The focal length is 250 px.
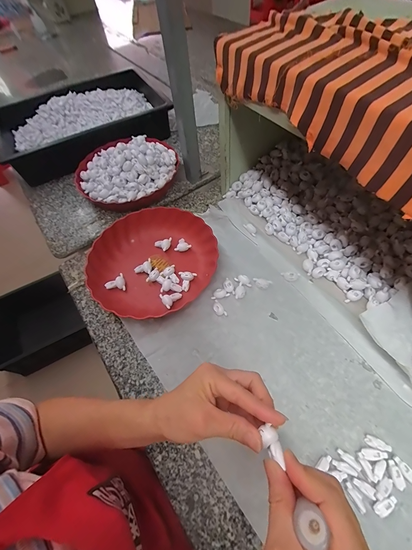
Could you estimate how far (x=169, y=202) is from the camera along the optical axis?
0.62 m

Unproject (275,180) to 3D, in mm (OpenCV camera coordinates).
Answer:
(151, -204, 537)

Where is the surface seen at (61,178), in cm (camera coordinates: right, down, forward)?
(-39.8, -26.5, 68.6)

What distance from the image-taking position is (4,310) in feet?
4.18

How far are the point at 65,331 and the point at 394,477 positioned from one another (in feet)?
3.79

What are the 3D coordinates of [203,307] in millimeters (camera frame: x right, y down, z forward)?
(-4, 58, 449)

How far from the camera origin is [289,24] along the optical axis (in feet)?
1.11

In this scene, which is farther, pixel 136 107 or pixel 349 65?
pixel 136 107

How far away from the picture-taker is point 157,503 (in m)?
0.34

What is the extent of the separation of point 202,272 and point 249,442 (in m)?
0.31

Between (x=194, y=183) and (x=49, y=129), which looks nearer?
(x=194, y=183)

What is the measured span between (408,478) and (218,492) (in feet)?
0.77

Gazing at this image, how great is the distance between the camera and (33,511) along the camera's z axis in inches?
7.02

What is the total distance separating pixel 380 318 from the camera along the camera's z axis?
37.4 cm

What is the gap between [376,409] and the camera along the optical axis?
1.149 feet

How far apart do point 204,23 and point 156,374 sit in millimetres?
1720

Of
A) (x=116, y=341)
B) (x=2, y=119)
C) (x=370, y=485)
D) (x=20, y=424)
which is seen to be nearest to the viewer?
(x=20, y=424)

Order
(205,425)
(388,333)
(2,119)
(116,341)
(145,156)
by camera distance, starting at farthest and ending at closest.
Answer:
(2,119)
(145,156)
(116,341)
(388,333)
(205,425)

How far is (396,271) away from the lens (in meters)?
0.43

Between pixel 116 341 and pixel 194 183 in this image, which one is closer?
pixel 116 341

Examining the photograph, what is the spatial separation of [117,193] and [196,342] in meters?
0.37

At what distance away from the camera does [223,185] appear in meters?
0.56

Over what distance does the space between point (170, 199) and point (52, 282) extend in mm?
1025
